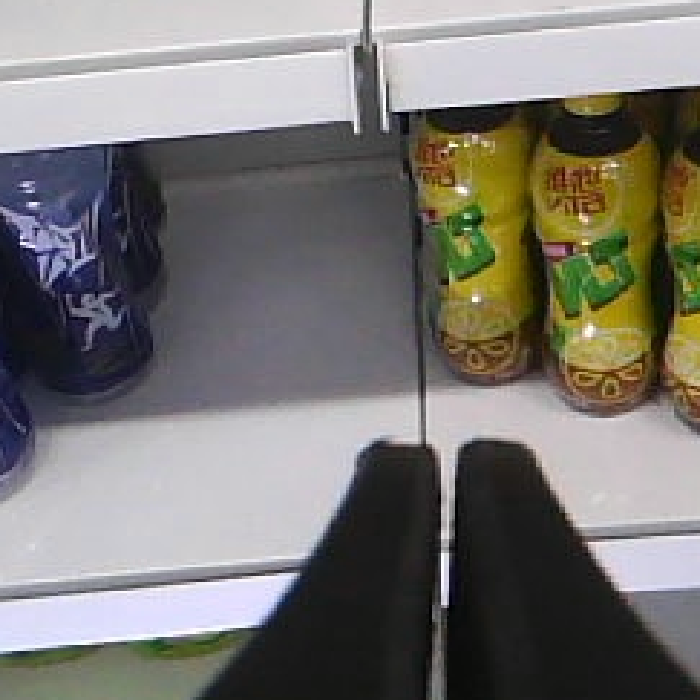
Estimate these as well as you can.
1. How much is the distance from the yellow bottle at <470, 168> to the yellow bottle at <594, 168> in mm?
69 millimeters.
